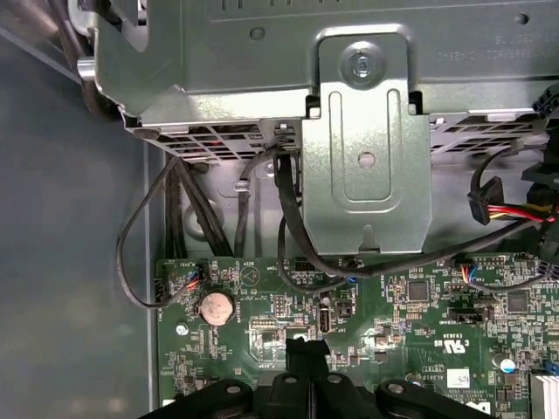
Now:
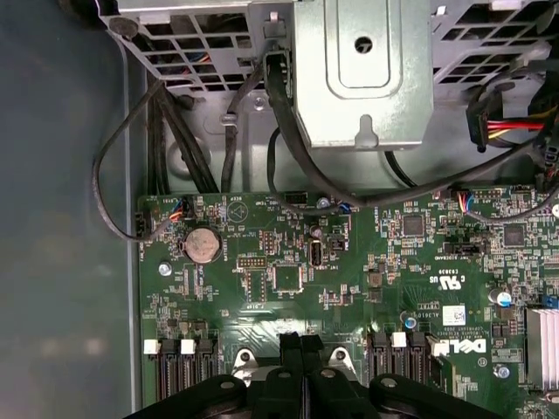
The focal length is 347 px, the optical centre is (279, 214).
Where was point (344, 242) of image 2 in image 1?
[351, 307]
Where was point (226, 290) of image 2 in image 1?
[239, 349]
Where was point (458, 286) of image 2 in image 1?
[462, 350]
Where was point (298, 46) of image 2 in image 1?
[305, 160]
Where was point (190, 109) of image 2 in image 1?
[205, 173]
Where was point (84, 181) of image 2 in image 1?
[109, 261]
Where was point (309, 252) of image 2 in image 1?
[318, 317]
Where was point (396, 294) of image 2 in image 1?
[402, 357]
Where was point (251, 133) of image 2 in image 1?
[262, 196]
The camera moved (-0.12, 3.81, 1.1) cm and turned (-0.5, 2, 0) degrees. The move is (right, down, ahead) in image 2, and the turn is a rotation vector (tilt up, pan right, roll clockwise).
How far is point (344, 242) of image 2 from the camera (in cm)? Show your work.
Match in image 1: (351, 307)
Lens distortion: small
Corrected for the turn = (351, 307) rotated by (0.5, -2, 0) degrees = (338, 303)
Parallax in y = 303 − 242 = 61 px
Pixels from centre = 303 − 214 = 89 px
Depth = (focal length × move down − pixels from centre × move ahead) ÷ parallax = (347 × 3.81 − 89 × 1.1) ÷ 61 = (1322.07 − 97.9) ÷ 61 = 1224.17 ÷ 61 = 20.1 cm
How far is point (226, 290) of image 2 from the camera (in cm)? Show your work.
Match in image 1: (239, 349)
Lens distortion: small
Corrected for the turn = (239, 349) rotated by (0.5, -2, 0) degrees = (227, 346)
Parallax in y = 346 − 290 = 56 px
Pixels from centre = 346 − 214 = 132 px
Depth = (focal length × move down − pixels from centre × move ahead) ÷ parallax = (347 × 3.81 − 132 × 1.1) ÷ 56 = (1322.07 − 145.2) ÷ 56 = 1176.87 ÷ 56 = 21.0 cm
